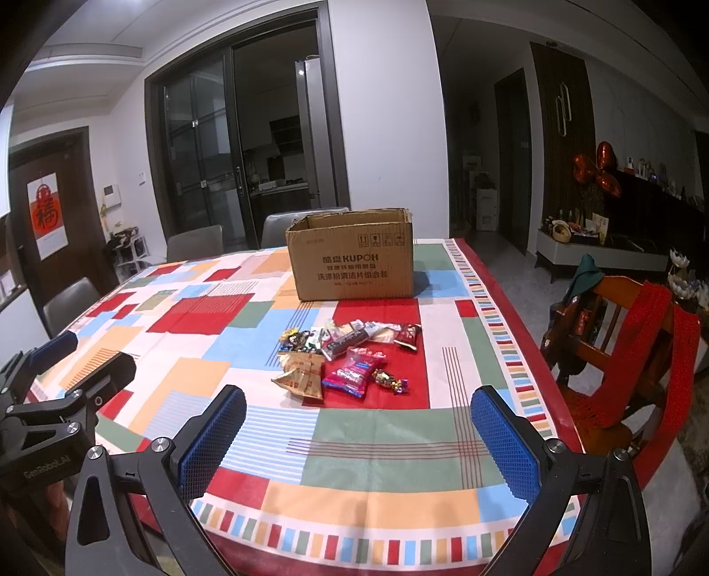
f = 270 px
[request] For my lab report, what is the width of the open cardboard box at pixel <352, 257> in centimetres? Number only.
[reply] 23.2
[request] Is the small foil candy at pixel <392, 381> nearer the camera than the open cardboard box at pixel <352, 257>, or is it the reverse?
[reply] small foil candy
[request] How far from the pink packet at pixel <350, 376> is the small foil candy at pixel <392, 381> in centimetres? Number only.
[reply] 5.3
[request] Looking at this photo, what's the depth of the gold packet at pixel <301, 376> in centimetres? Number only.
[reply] 32.4
